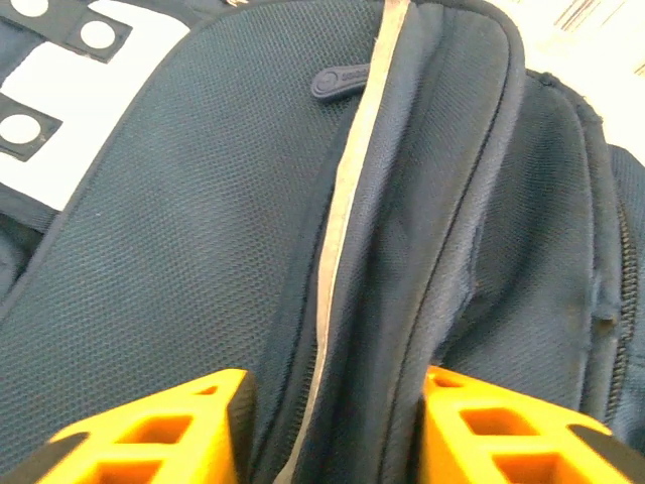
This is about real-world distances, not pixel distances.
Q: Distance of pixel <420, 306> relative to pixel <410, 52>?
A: 7.2 cm
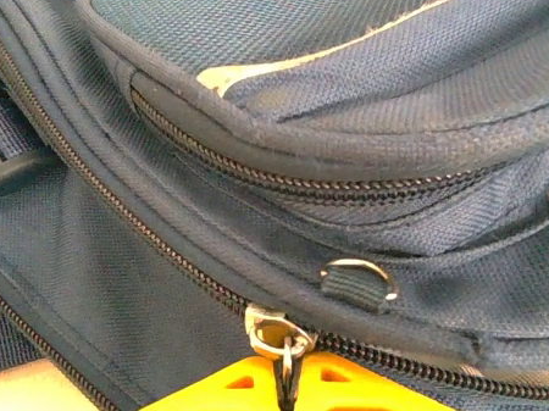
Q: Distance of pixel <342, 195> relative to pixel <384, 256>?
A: 1.6 cm
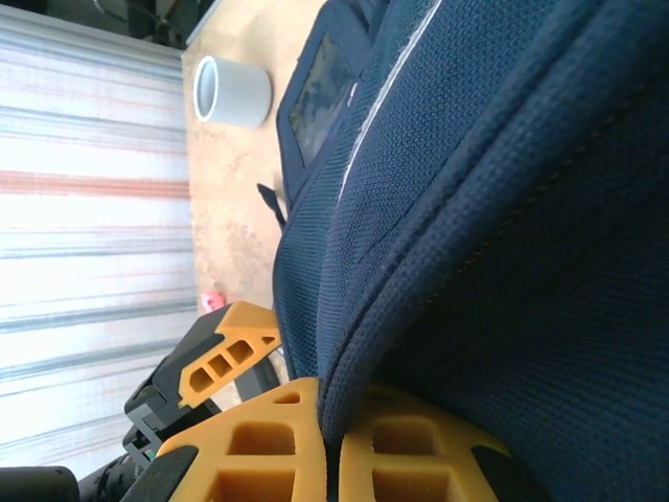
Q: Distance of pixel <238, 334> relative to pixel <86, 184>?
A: 64.0 cm
